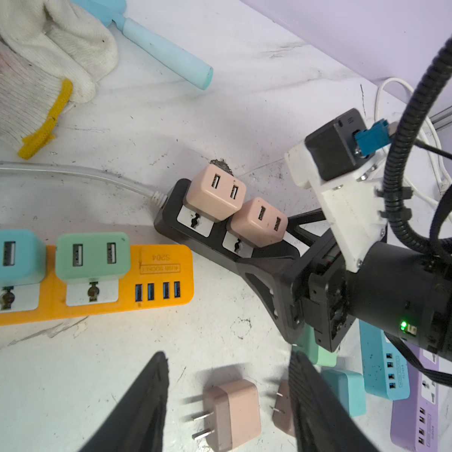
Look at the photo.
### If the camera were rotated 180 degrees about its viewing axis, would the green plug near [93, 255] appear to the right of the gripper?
yes

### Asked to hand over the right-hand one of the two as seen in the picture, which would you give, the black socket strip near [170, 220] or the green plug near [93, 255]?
the black socket strip

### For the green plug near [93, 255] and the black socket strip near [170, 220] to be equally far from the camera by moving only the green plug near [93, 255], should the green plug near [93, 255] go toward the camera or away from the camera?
away from the camera

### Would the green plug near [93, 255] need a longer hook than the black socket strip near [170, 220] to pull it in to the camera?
no

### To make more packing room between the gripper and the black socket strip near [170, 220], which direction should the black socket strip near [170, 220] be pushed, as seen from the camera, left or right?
left

